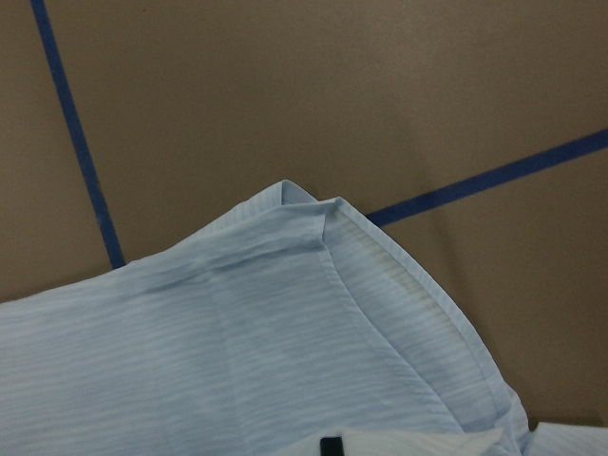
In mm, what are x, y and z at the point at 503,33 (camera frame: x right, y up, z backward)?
(117, 114, -258)

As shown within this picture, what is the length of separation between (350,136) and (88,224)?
0.18 metres

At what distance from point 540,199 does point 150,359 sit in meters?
0.26

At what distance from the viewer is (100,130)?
29.8cm

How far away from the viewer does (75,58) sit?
30.4cm

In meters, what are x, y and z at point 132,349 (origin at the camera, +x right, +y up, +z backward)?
(-0.112, -0.079, -0.285)

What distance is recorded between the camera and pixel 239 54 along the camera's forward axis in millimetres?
284

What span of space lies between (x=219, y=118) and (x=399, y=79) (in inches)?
4.54

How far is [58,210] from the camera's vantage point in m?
0.30

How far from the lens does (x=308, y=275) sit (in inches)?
10.57

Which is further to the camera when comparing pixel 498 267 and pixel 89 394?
pixel 89 394

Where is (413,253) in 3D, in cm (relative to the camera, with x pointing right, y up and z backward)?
(6.4, -1.6, -26.0)

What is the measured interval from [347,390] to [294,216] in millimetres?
109

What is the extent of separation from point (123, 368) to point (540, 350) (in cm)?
25.4

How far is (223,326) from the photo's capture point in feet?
0.90

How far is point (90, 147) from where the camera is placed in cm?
29.8

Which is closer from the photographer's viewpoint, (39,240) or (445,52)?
(445,52)

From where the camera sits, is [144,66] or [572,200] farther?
[144,66]

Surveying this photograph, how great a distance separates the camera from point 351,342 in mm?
263

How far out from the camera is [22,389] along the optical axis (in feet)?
0.97

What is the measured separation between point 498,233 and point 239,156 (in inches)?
6.40
